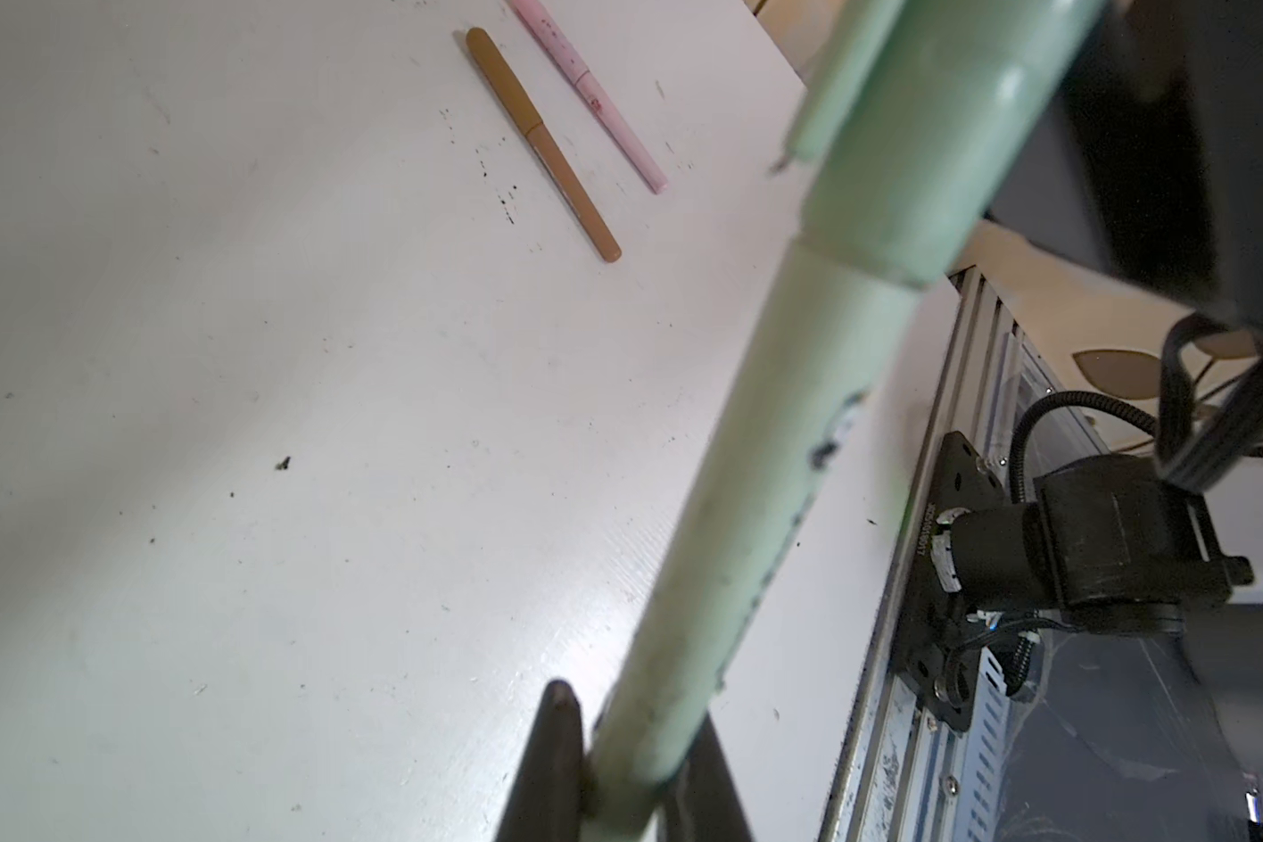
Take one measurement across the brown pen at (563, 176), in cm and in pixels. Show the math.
Real size ≈ 13.9 cm
Edge pixels: (470, 30), (616, 258)
Size in pixels = √((616 − 470)² + (258 − 30)²) = 271 px
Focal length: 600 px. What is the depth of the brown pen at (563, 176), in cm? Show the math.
Depth = focal length × real size / size in pixels = 600 × 13.9 / 271 = 30.8 cm
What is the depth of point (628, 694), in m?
0.070
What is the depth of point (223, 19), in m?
0.256
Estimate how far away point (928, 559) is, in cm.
40.1
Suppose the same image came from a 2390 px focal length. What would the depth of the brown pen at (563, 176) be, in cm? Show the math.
Depth = focal length × real size / size in pixels = 2390 × 13.9 / 271 = 122.6 cm
